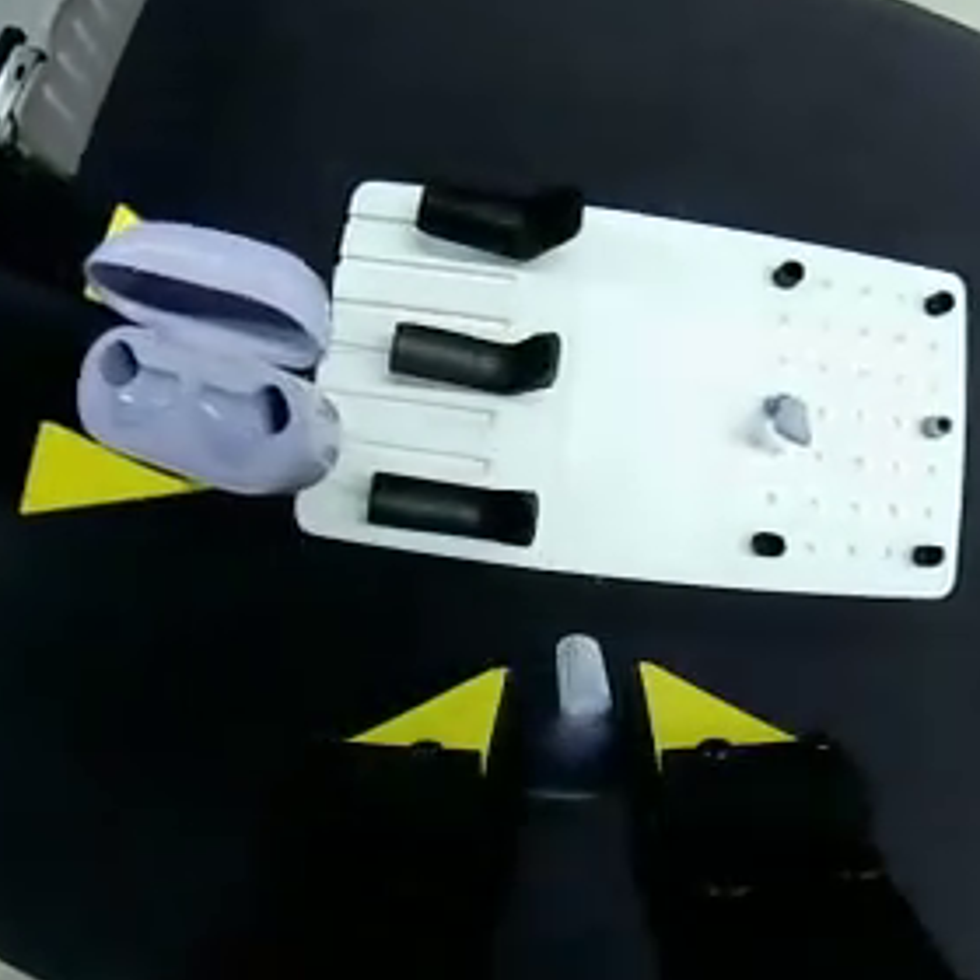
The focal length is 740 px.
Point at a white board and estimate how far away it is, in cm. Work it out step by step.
Position in the image: (652, 467)
Edge pixels: (622, 576), (670, 223)
Span in the image = √((670 − 622)² + (576 − 223)²) = 356 px
Actual span ≈ 15.6 cm
Distance = focal length × actual span ÷ span in the image = 740 × 15.6 ÷ 356 = 32.4 cm
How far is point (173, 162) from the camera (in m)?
0.31
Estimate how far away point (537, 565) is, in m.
0.30
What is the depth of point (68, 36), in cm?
25.3
